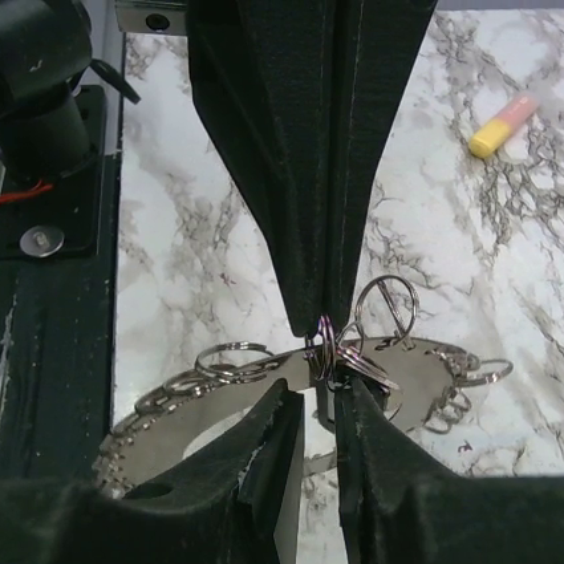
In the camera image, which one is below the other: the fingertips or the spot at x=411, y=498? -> the spot at x=411, y=498
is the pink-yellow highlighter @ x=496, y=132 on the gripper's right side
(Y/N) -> Y
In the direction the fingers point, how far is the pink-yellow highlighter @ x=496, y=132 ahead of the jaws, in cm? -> 34.7 cm
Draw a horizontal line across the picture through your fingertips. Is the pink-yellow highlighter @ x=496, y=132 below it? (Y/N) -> N
